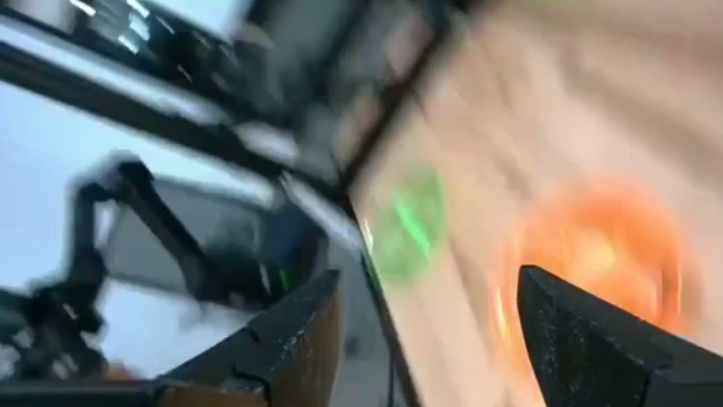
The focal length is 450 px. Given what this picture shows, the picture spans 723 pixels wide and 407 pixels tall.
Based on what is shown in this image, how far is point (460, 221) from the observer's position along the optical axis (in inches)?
19.17

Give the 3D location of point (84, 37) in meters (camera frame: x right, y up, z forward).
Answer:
(-2.087, 1.251, 3.505)

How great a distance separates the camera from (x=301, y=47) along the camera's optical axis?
1.097 metres

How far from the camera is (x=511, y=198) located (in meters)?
0.432

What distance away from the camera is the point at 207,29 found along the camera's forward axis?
3475 millimetres

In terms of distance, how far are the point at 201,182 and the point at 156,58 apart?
6.613ft

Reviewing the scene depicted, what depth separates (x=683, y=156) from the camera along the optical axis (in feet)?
0.987

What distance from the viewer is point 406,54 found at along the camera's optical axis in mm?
722

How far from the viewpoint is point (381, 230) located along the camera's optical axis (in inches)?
24.72

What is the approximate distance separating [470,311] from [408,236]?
0.157 m

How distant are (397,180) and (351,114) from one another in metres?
0.261

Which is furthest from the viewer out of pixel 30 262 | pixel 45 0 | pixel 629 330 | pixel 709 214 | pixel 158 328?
pixel 45 0

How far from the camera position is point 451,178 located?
1.729 feet

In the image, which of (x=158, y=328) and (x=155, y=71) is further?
(x=155, y=71)

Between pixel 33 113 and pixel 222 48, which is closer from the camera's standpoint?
pixel 33 113

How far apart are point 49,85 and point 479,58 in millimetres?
517

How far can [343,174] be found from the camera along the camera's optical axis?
758 millimetres

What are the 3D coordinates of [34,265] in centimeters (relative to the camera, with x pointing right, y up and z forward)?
(-182.6, -34.7, 259.6)

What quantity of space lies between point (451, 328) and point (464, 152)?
0.672ft

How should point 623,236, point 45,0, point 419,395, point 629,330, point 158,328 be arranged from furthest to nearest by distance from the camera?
point 45,0
point 158,328
point 419,395
point 623,236
point 629,330

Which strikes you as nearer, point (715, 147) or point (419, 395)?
point (715, 147)

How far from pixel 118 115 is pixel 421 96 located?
0.404 metres

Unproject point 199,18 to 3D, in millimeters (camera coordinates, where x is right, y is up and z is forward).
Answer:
(-1189, 1365, 3382)
